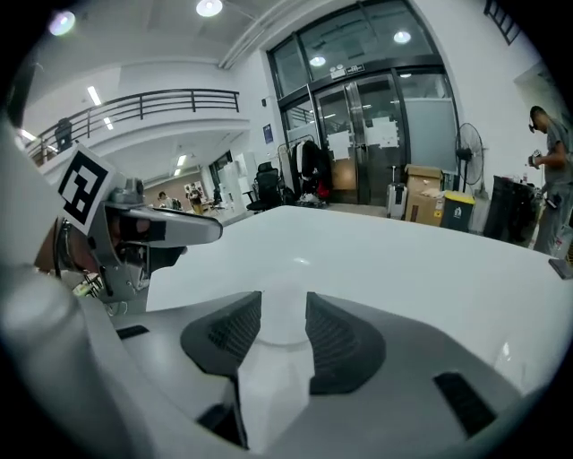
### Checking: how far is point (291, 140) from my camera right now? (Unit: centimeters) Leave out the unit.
302.7

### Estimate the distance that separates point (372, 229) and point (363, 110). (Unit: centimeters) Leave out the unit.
281.1

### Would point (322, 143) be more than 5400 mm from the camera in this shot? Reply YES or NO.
NO.

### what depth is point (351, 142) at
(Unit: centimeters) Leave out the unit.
221.6

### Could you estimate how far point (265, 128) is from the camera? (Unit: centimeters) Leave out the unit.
297.6

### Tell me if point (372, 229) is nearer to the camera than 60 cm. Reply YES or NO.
YES.

